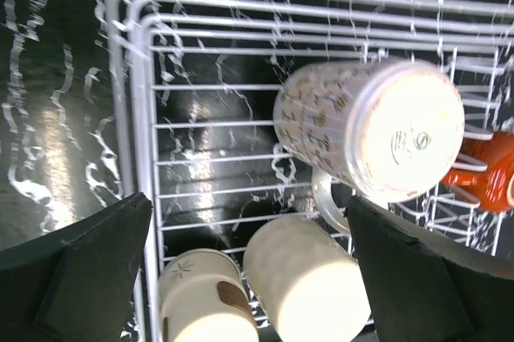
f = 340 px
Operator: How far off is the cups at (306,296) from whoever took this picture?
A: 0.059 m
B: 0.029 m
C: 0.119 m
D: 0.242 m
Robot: D
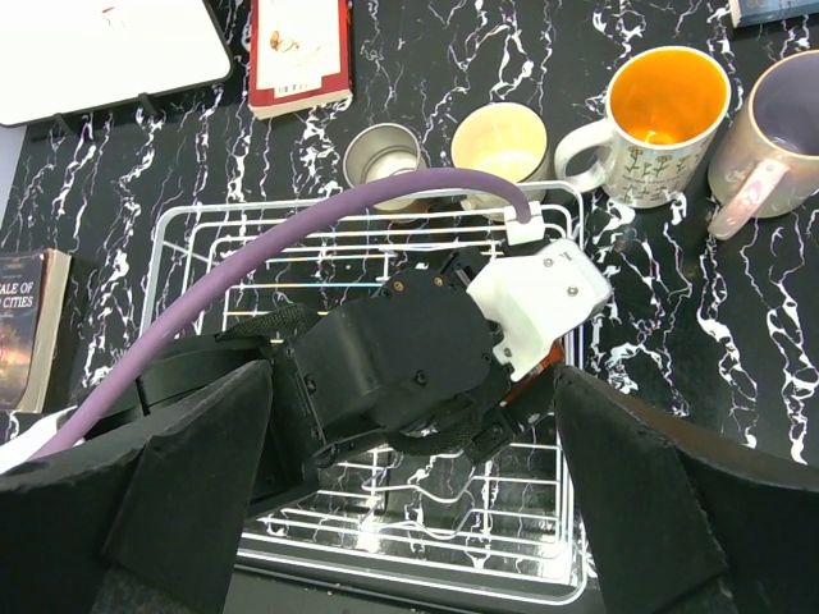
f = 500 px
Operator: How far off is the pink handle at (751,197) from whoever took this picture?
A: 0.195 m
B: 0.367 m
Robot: B
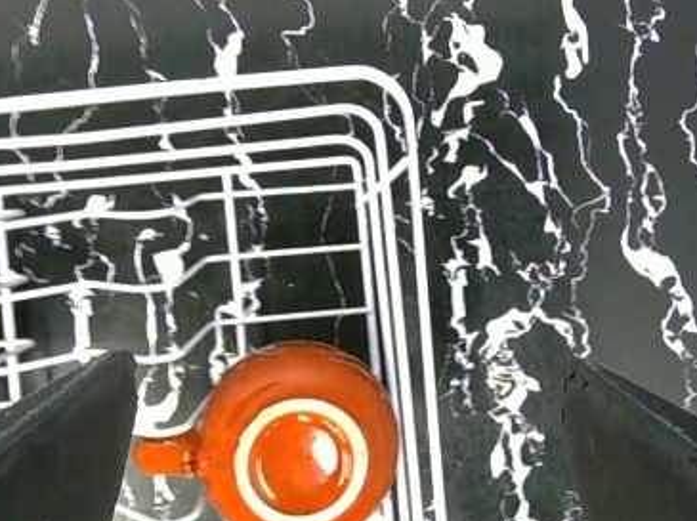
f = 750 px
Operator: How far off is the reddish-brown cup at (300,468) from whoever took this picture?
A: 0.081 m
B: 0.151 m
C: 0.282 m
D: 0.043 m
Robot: C
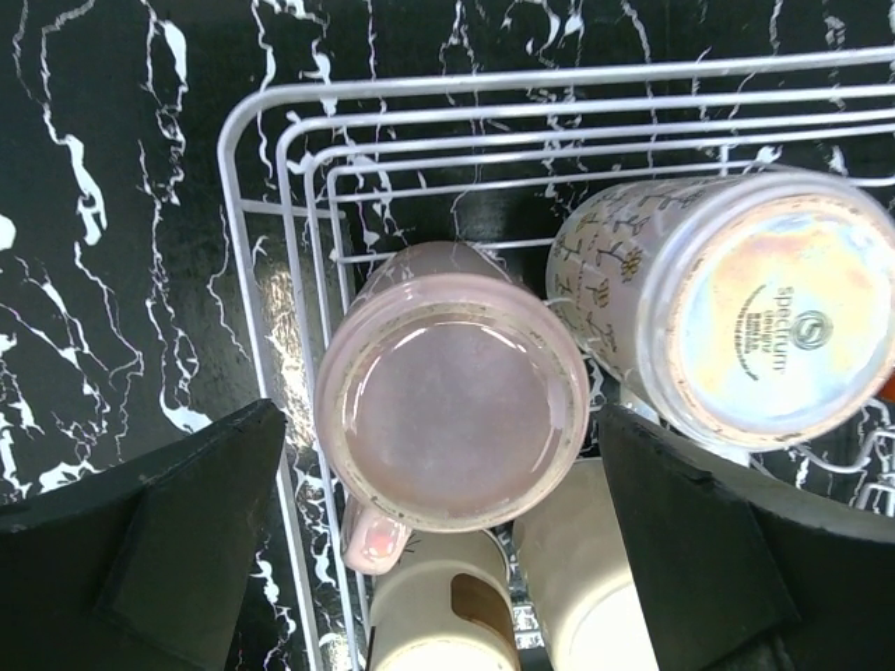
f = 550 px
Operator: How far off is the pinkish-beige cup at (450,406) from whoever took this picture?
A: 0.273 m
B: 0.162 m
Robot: B
